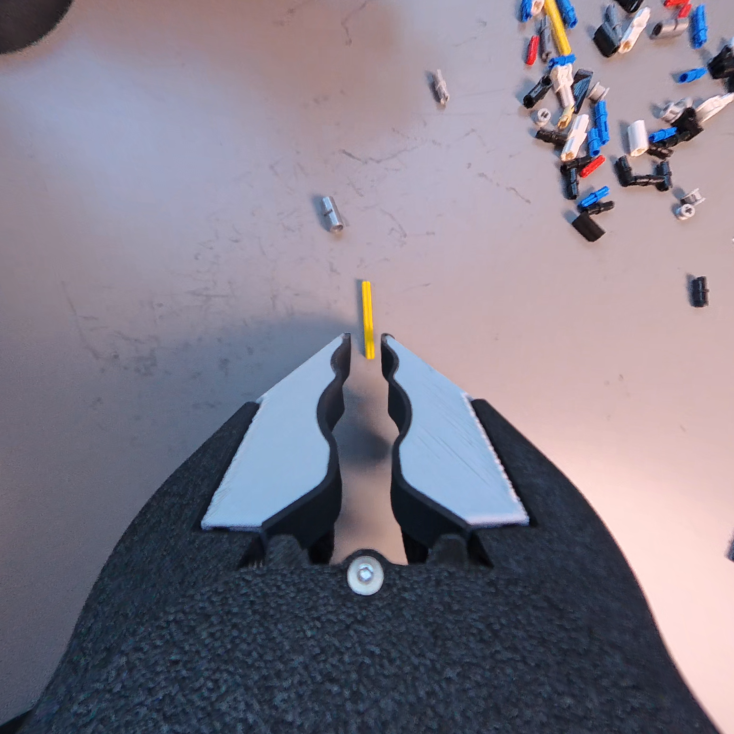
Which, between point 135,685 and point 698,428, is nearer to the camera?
point 135,685

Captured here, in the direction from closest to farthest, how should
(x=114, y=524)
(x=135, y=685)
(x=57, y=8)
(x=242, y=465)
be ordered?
1. (x=135, y=685)
2. (x=242, y=465)
3. (x=114, y=524)
4. (x=57, y=8)

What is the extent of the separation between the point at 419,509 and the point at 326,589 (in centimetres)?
2.7

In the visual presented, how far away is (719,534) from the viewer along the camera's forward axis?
157 millimetres

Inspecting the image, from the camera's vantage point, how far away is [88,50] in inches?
6.86

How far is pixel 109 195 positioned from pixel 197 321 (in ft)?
0.266

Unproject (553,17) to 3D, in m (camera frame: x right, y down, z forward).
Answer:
(0.108, -0.203, 0.186)

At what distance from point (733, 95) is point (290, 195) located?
26.1cm

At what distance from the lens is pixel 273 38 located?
7.11 inches

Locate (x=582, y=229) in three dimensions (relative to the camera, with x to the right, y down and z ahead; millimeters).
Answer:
(117, -75, 172)

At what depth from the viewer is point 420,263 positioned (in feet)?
0.554

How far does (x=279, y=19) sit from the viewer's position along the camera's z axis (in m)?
0.182

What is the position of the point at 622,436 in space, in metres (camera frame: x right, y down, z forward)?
(0.130, 0.035, 0.162)

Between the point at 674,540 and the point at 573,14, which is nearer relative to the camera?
the point at 674,540

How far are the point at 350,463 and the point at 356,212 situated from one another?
130mm

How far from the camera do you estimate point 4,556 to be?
0.142 m

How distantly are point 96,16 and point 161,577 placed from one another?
0.282 metres

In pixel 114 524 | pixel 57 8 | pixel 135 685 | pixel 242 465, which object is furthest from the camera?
pixel 57 8

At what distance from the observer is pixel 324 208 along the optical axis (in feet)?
0.541

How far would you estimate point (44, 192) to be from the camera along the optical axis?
0.164m

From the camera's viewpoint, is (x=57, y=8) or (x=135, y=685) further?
(x=57, y=8)

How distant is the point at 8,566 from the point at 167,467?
0.253 ft

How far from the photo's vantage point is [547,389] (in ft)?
0.535
